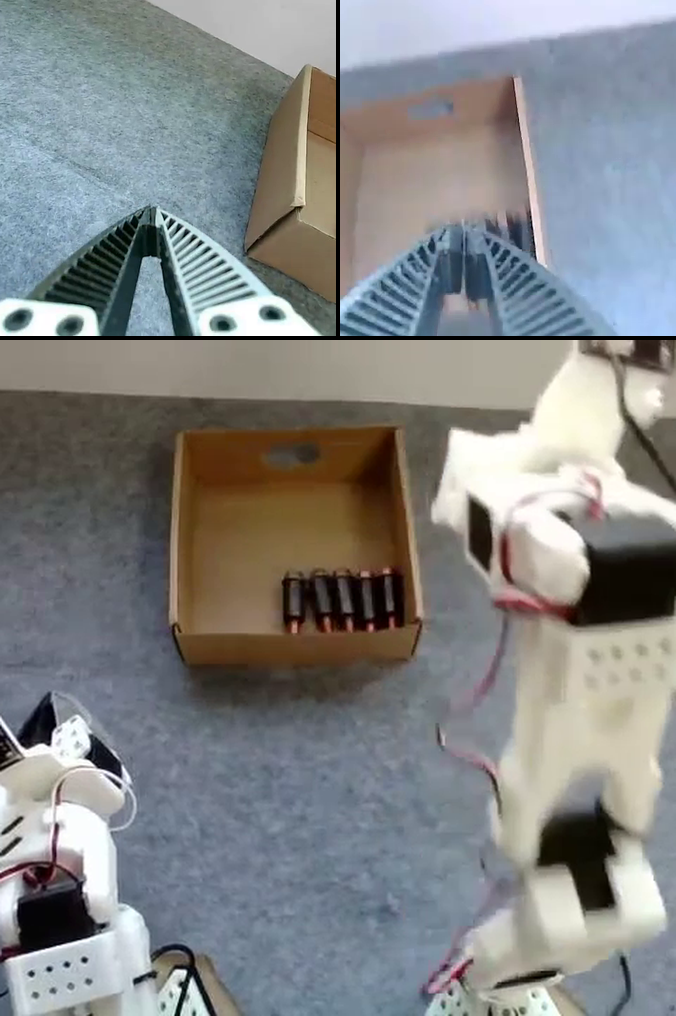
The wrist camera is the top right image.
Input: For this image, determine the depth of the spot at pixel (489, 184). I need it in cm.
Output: 40.6 cm
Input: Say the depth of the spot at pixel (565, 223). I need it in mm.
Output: 362 mm
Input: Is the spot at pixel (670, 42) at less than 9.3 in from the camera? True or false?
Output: False
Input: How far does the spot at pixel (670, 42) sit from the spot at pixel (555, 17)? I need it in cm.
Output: 11.2 cm
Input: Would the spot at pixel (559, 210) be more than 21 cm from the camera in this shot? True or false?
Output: True
